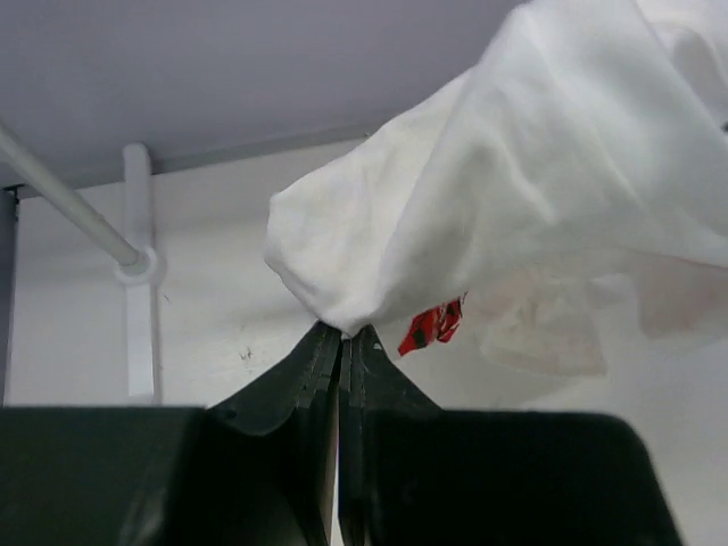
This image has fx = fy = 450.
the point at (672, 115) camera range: 11 centimetres
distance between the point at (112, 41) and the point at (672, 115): 56 centimetres
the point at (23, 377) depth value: 53 centimetres
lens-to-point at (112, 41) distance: 48 centimetres
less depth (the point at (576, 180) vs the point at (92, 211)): The point at (576, 180)
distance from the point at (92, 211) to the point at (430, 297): 43 centimetres
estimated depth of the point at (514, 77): 12 centimetres
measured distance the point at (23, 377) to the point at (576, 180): 64 centimetres
